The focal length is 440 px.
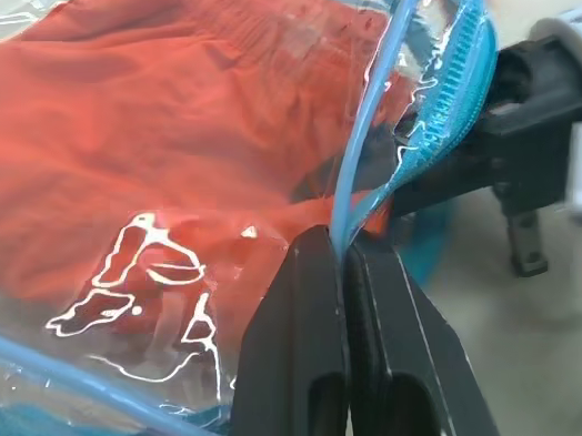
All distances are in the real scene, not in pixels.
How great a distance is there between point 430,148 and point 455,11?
0.047m

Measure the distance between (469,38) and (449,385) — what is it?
0.310ft

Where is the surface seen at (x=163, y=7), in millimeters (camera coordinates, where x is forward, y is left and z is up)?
(190, 55, 92)

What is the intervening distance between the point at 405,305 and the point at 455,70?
0.072 meters

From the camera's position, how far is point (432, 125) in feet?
0.337

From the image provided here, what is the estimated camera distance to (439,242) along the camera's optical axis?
0.185m

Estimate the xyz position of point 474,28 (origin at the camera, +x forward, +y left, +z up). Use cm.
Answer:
(11.6, -5.0, 5.2)

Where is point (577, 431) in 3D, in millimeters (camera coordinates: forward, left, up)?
(147, -99, -74)

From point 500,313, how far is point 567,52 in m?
0.097

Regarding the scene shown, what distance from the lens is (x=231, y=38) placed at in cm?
18.2

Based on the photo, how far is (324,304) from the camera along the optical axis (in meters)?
0.066

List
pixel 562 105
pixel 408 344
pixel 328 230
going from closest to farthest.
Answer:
pixel 408 344 < pixel 328 230 < pixel 562 105

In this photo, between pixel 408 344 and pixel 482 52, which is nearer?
pixel 408 344

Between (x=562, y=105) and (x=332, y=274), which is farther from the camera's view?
(x=562, y=105)

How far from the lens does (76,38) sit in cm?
18.2

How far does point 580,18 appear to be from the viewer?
0.142 metres

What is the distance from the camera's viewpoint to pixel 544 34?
0.496 feet

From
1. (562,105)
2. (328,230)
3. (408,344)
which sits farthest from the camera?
(562,105)

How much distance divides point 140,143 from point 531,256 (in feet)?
0.526

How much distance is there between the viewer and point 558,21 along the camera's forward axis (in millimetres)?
146

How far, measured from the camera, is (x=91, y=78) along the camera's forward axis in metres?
0.174

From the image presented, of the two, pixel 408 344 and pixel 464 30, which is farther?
pixel 464 30

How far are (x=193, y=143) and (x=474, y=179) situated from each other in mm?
102
